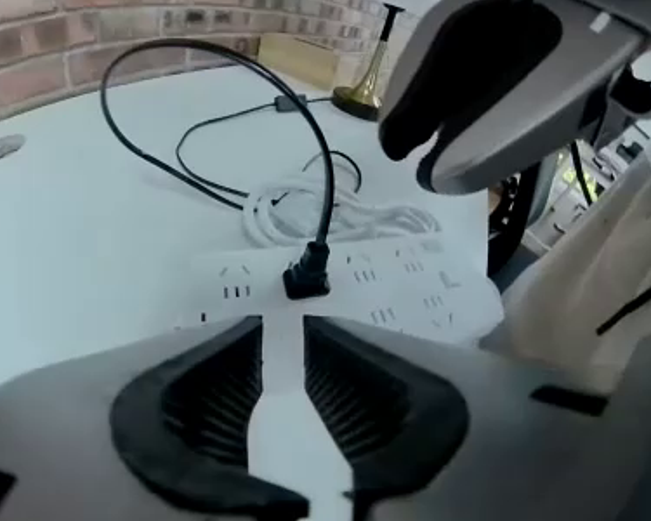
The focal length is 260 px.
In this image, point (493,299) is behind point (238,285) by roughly 5 cm.
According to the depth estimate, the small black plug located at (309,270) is 15 cm from the camera.
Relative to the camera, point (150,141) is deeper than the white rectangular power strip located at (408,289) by 5 cm.
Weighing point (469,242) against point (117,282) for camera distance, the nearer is point (117,282).
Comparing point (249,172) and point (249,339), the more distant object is point (249,172).
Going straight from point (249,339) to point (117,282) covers 12 cm.
